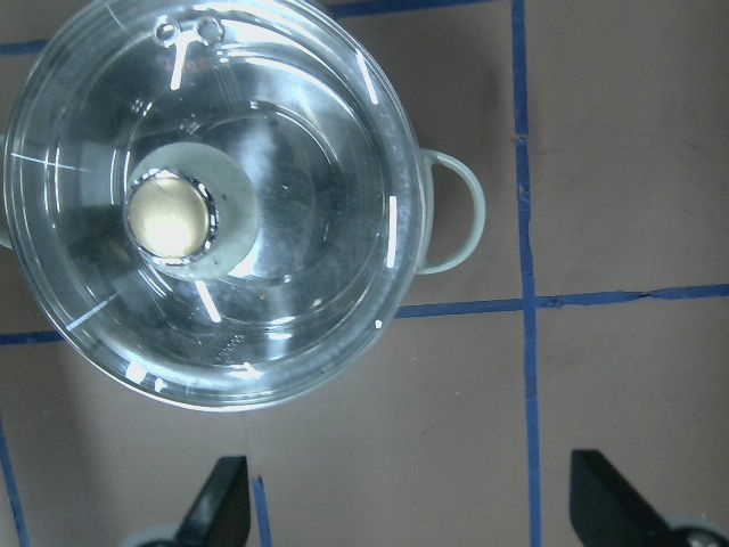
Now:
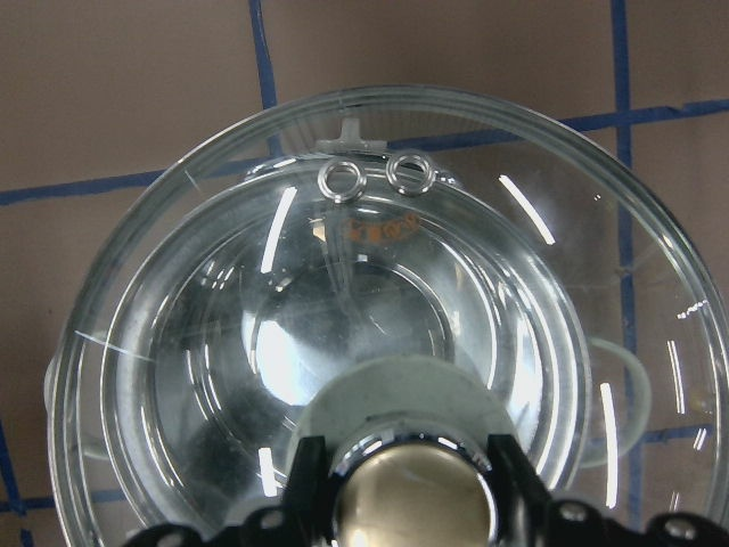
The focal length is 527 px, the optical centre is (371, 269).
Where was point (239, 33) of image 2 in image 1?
out of view
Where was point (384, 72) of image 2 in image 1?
out of view
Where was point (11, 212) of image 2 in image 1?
out of view
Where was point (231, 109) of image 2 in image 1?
out of view
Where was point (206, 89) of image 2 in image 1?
out of view
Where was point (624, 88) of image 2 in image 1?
out of view
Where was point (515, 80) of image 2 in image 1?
out of view
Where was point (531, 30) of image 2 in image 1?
out of view
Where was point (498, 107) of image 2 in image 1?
out of view
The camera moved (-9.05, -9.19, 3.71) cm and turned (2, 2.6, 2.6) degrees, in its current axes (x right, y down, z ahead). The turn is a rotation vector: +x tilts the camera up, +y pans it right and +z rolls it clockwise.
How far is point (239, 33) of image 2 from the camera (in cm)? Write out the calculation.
Match in image 1: out of view, so can't triangulate
Depth by eye: about 35.3 cm
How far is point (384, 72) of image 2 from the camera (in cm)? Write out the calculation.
Match in image 1: out of view, so can't triangulate
Depth by eye: about 35.6 cm
